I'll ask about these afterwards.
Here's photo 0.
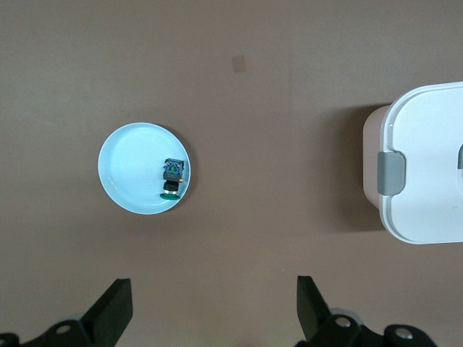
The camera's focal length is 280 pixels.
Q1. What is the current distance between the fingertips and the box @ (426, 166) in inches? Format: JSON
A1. {"value_in": 14.9}

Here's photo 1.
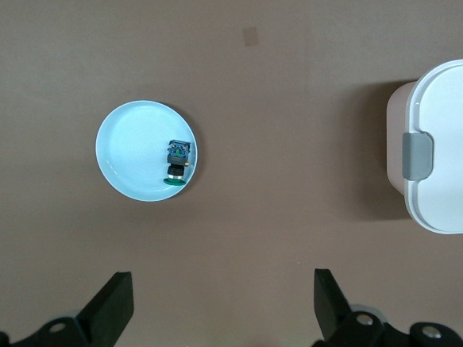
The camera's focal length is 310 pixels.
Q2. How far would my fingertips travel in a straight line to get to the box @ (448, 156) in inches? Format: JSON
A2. {"value_in": 14.6}

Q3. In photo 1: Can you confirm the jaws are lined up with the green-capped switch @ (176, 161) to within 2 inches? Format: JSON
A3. {"value": false}

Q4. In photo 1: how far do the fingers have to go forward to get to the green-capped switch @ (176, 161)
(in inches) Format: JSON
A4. {"value_in": 14.9}

